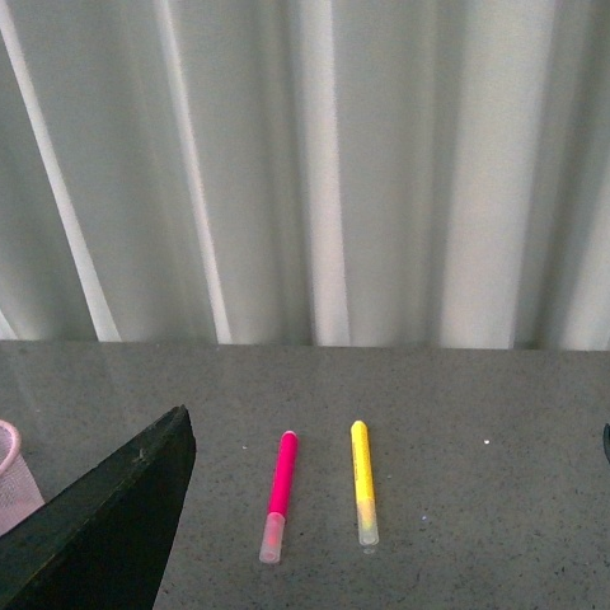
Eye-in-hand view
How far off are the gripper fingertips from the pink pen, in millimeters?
379 millimeters.
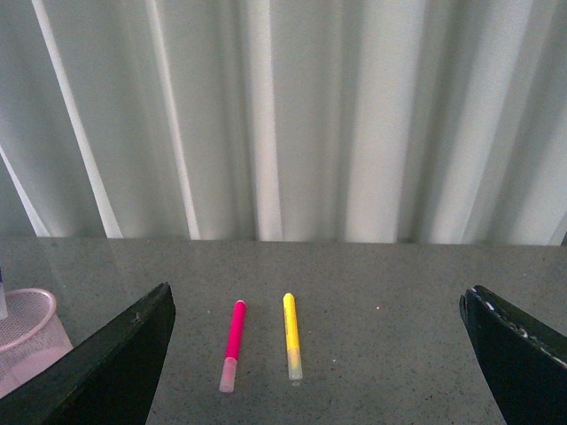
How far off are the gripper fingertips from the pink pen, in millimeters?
371 millimeters.
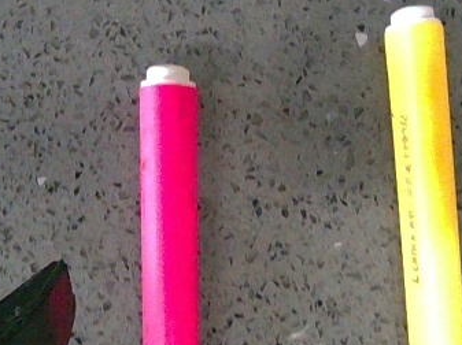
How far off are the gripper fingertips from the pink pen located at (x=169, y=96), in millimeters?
62 millimeters.
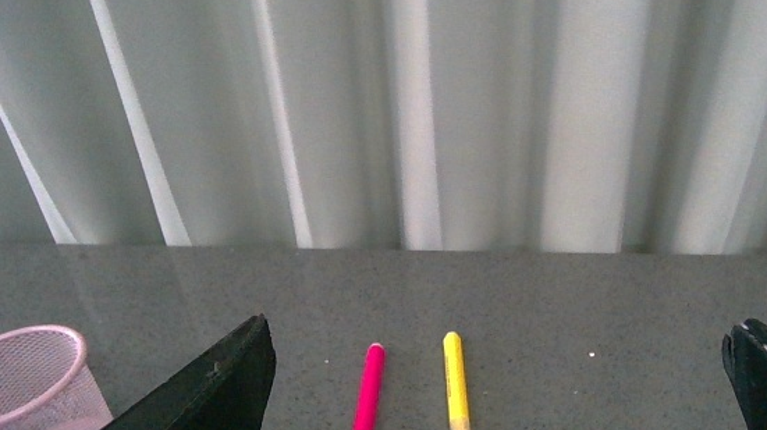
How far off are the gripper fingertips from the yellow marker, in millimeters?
374 millimeters.
